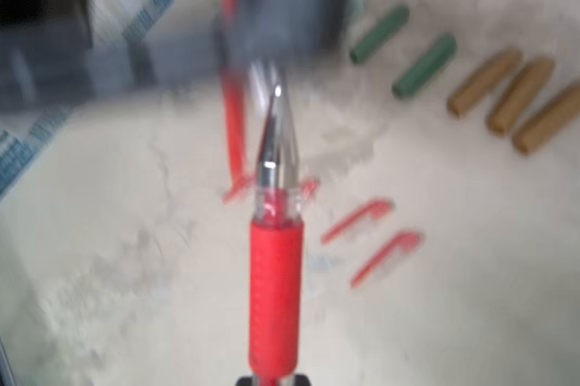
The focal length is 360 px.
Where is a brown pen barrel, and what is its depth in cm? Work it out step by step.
Location: (537, 72)
Edge pixels: (491, 132), (548, 57)
Size in the image = √((548 - 491)² + (132 - 57)²) = 94 px
Physical size ≈ 6.1 cm
Depth = focal length × physical size / size in the image = 360 × 6.1 / 94 = 23.4 cm
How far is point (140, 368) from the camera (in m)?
0.28
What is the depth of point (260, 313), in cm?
8.4
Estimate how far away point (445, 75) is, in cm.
27.3
